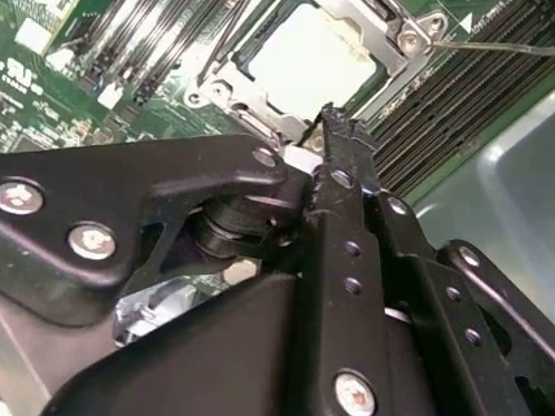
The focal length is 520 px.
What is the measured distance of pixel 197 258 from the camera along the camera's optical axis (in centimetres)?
10.9

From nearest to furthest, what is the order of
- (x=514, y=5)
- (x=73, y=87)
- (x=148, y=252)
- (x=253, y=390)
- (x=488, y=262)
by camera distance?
(x=253, y=390) → (x=148, y=252) → (x=488, y=262) → (x=514, y=5) → (x=73, y=87)

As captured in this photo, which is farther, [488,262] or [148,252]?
[488,262]

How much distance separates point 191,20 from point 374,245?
0.15m

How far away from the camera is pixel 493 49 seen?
210 millimetres

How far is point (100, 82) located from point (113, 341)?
162 millimetres

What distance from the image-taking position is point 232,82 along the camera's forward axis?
0.713ft

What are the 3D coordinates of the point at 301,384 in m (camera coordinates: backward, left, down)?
(-0.064, -0.003, 0.021)

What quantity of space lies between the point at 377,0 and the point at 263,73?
0.06 m

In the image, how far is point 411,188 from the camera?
0.25m

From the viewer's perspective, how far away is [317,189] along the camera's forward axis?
11.4cm

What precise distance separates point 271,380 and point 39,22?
0.20 metres

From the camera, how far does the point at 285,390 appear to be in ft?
0.22

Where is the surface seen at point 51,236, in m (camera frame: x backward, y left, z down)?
(-0.068, 0.029, 0.004)

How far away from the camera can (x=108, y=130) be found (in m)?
0.24

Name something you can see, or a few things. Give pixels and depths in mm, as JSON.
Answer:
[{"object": "thin locking lever", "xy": [510, 47], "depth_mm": 184}]

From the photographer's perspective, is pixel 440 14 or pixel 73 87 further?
pixel 73 87

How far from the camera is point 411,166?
246 millimetres
